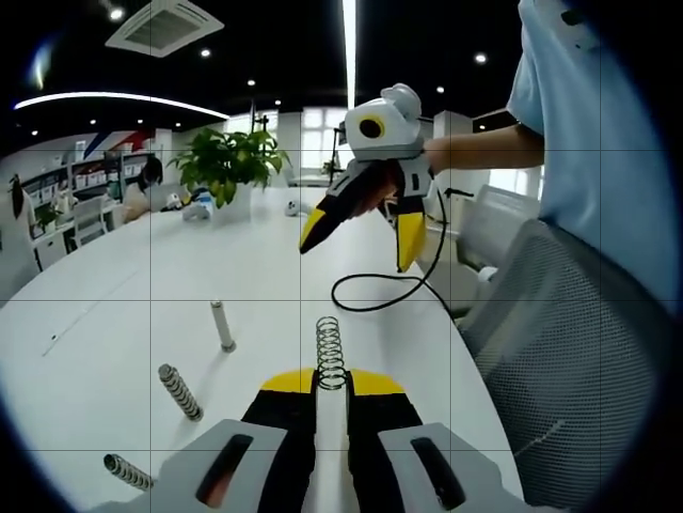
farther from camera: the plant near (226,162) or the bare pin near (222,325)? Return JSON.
{"result": "plant"}

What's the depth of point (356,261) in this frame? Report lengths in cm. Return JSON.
{"result_cm": 43.0}

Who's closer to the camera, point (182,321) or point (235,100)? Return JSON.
{"result": "point (182,321)"}

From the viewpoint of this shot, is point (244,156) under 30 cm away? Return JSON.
{"result": false}

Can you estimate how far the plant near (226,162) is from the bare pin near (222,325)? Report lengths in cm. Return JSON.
{"result_cm": 57.7}

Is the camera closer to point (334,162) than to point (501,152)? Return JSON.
{"result": false}

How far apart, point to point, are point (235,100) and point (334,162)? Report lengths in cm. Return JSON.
{"result_cm": 355.8}

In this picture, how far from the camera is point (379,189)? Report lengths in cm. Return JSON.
{"result_cm": 25.8}

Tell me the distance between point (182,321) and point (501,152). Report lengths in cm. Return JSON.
{"result_cm": 50.2}

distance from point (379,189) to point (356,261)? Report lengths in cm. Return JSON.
{"result_cm": 19.1}

